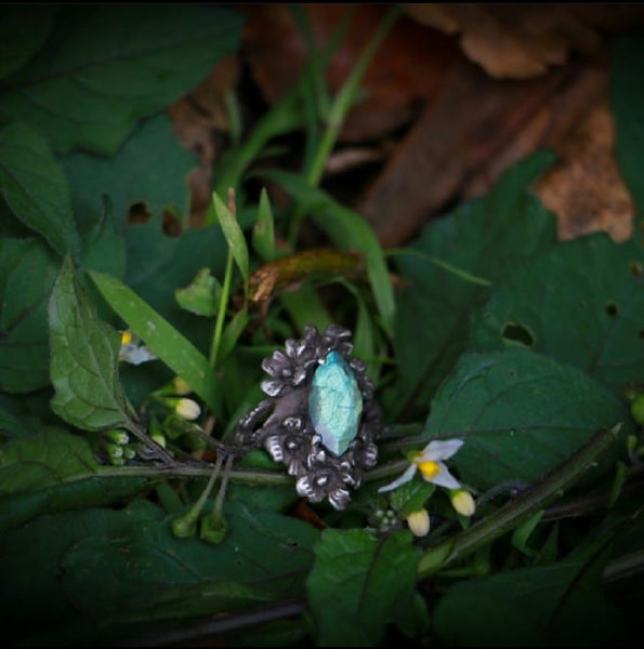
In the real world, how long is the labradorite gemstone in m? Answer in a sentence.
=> It's 0.015 m long.
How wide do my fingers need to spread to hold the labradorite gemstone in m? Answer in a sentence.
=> That'd be about 0.008 m.
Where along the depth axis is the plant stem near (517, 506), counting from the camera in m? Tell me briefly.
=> 0.202 m, roughly.
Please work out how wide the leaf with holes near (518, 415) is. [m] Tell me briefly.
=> Close to 0.021 m.
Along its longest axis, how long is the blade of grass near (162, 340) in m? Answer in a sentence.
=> It measures roughly 0.030 m.
